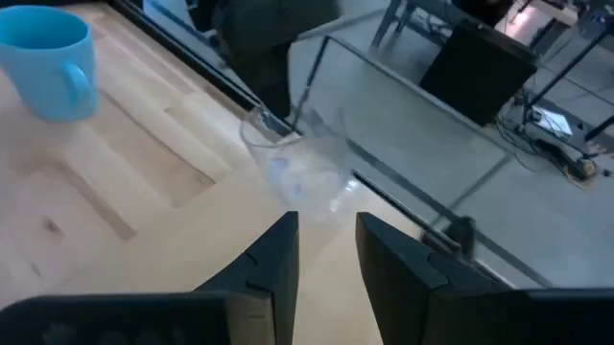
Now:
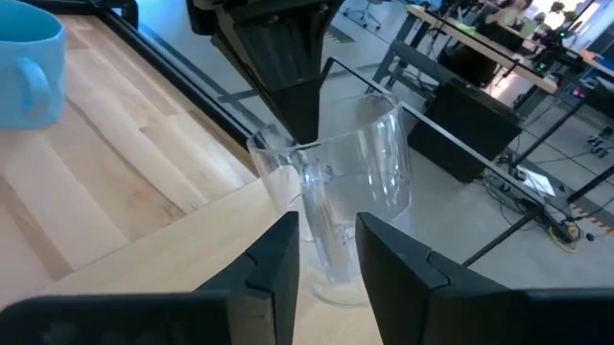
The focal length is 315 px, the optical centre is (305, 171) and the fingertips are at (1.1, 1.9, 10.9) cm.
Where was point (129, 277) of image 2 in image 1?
[173, 242]
